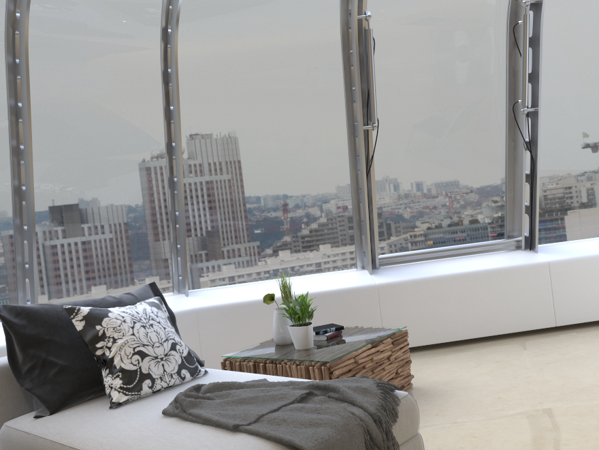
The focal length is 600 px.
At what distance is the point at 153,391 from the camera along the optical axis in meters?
3.06

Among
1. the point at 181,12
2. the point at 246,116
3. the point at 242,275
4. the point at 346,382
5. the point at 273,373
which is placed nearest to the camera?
the point at 346,382

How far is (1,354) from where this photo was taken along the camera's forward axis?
4143mm

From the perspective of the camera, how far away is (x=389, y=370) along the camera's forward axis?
3905 millimetres

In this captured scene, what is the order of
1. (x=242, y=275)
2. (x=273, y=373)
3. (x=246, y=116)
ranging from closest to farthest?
1. (x=273, y=373)
2. (x=246, y=116)
3. (x=242, y=275)

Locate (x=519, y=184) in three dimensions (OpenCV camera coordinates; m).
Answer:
(1.99, -0.37, 5.46)

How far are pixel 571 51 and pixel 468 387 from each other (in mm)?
3202

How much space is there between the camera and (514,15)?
202 inches

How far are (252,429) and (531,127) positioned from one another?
4063 millimetres

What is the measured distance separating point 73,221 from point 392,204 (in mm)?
2746

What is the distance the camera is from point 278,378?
10.2 feet

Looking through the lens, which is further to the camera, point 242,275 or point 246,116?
point 242,275

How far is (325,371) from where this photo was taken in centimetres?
345

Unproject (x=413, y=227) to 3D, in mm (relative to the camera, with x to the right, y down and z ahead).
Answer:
(1063, 22, 5619)

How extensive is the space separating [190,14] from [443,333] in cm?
338

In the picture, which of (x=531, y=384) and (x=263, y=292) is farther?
(x=263, y=292)

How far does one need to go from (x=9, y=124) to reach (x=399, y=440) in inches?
138

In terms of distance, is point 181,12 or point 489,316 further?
point 489,316

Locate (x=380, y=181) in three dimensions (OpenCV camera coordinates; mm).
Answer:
(730, -397, 5460)

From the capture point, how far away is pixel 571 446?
2883 mm

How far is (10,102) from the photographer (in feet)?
14.1

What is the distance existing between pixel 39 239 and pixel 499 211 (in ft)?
13.2

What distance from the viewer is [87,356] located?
311 centimetres
